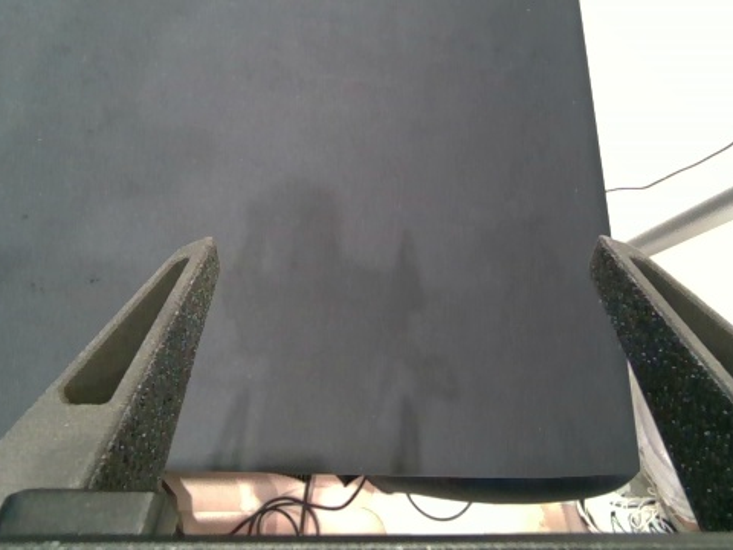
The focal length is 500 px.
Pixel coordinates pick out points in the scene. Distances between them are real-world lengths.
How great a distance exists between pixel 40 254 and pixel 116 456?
0.281 m

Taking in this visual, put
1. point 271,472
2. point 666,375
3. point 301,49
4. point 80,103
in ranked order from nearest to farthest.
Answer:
point 666,375 < point 271,472 < point 80,103 < point 301,49

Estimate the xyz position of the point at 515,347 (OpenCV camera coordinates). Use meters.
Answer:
(0.104, 0.051, 0.347)

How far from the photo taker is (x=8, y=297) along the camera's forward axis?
0.287 meters

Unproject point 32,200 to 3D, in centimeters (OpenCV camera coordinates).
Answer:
(-20.9, -4.6, 30.5)

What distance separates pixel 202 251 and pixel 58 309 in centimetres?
22.9

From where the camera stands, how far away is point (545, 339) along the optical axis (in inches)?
13.91

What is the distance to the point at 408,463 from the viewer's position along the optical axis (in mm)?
309

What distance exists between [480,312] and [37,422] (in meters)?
0.305

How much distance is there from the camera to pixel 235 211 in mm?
332

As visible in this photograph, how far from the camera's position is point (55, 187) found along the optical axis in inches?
12.23

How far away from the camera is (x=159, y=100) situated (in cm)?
34.3

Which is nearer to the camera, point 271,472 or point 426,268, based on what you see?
point 271,472

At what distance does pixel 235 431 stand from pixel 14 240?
178 millimetres

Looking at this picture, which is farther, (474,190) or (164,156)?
(474,190)

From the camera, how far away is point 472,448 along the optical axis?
12.60 inches

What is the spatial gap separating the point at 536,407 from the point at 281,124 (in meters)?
0.267

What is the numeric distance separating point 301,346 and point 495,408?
0.136 meters

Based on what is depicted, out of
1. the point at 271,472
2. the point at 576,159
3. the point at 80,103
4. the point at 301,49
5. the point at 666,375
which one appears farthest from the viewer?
the point at 576,159

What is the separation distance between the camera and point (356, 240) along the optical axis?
345 millimetres

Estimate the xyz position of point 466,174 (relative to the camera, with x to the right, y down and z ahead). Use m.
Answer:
(0.076, -0.076, 0.379)

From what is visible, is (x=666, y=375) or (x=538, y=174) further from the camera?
(x=538, y=174)

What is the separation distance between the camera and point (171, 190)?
32.6 centimetres
